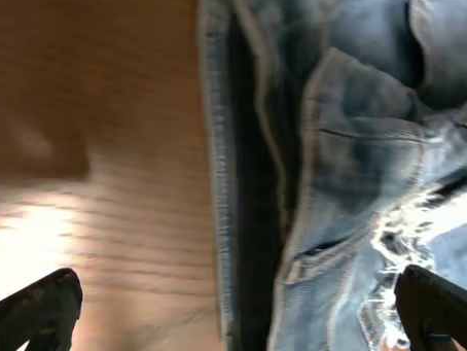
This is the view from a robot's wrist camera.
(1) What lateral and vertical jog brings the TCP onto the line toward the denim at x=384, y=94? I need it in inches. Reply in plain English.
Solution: 3.0 inches right and 1.2 inches up in the gripper's own frame.
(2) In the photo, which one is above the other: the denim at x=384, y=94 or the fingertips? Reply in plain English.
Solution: In the photo, the denim at x=384, y=94 is above the fingertips.
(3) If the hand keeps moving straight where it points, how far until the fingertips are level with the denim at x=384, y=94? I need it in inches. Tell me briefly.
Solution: Around 3.9 inches to go.
